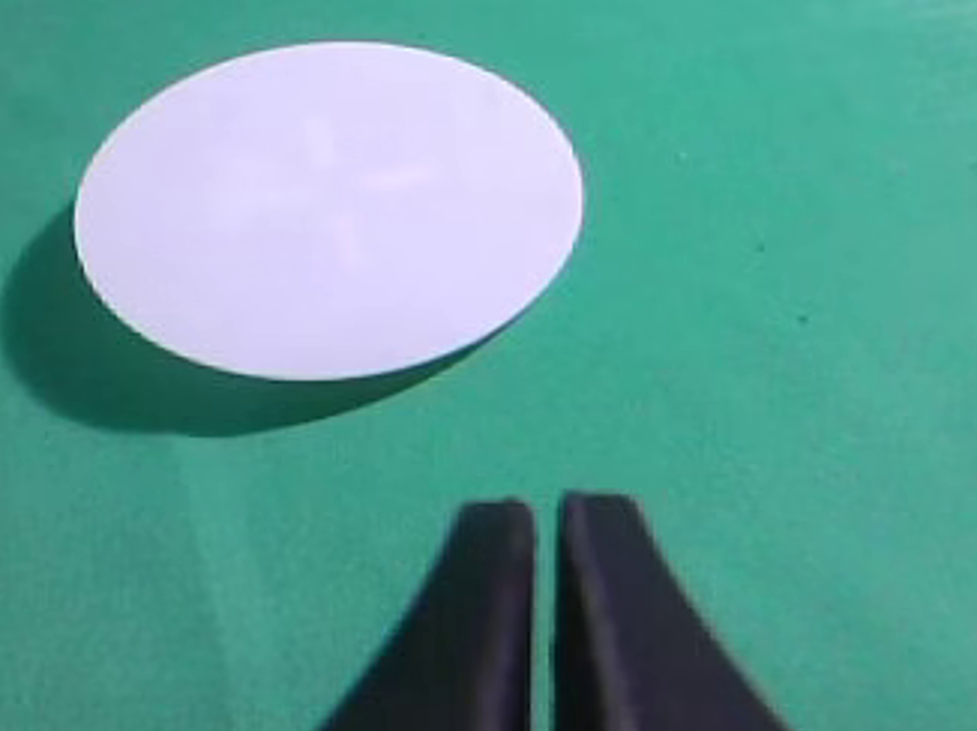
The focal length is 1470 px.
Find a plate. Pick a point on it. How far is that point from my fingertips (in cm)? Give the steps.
Where the fingertips would meet: pixel (553, 609), depth ≈ 12.0 cm
Plate: pixel (331, 208), depth ≈ 34.8 cm
Ahead = object depth - fingertip depth = 34.8 - 12.0 = 22.8 cm
Right of the fingertips ≈ -4.8 cm
Down from the fingertips ≈ -3.5 cm
Distance = √(ahead² + right² + down²) = √(22.8² + (-4.8)² + (-3.5)²) = 23.6 cm
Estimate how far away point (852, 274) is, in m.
0.32
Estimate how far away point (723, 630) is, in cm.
25.6
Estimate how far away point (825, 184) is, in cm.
34.1
